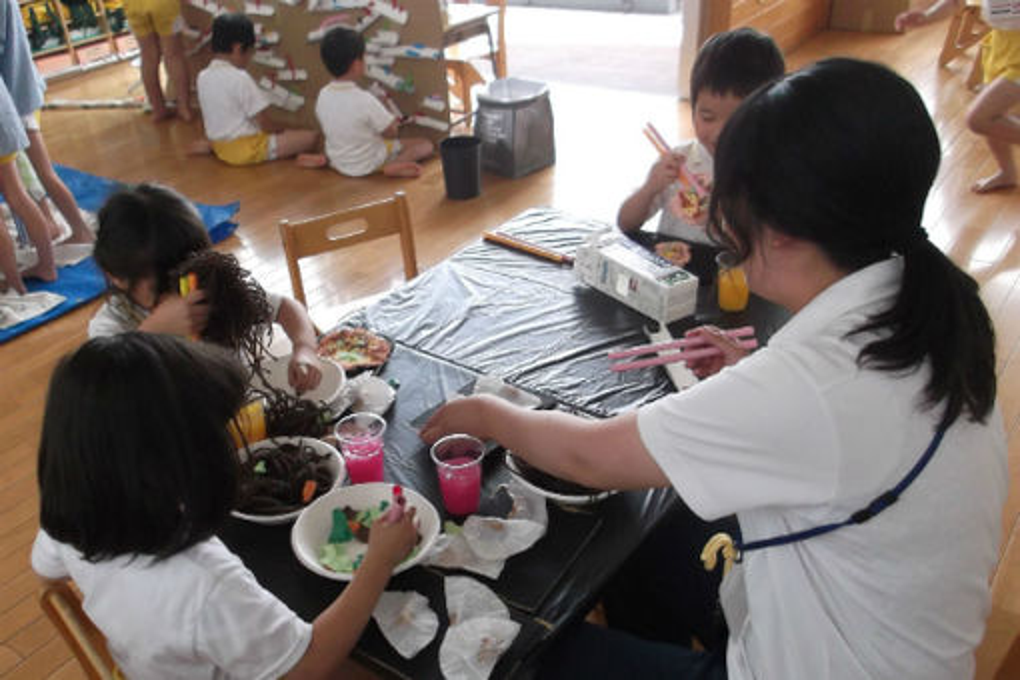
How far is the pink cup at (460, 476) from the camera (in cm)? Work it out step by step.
Edge pixels: (457, 434), (457, 518)
Real size ~ 12.8 cm
Apparent size = 518 - 434 = 84 px
Focal length ~ 790 px
Distance from the camera = focal length * real size / apparent size = 790 * 12.8 / 84 = 120.4 cm
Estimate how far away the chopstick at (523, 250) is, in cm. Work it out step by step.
Edge pixels: (484, 234), (573, 263)
Real size ~ 23.9 cm
Apparent size = sqrt((573 - 484)**2 + (263 - 234)**2) = 94 px
Distance from the camera = focal length * real size / apparent size = 790 * 23.9 / 94 = 200.9 cm
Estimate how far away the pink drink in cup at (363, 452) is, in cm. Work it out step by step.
Edge pixels: (360, 412), (360, 484)
Real size ~ 11.6 cm
Apparent size = 484 - 412 = 72 px
Distance from the camera = focal length * real size / apparent size = 790 * 11.6 / 72 = 127.3 cm
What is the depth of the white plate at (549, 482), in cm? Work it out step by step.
Edge pixels: (504, 454), (614, 494)
Real size ~ 17.6 cm
Apparent size = sqrt((614 - 504)**2 + (494 - 454)**2) = 117 px
Distance from the camera = focal length * real size / apparent size = 790 * 17.6 / 117 = 118.8 cm
